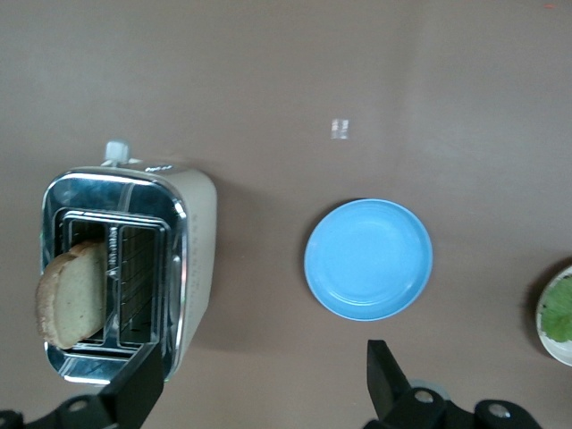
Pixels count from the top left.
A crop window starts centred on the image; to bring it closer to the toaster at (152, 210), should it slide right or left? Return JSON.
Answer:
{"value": "left"}
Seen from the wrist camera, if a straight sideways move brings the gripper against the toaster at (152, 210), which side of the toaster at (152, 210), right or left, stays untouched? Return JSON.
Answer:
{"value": "left"}
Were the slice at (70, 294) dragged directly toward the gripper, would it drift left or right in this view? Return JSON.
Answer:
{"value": "right"}
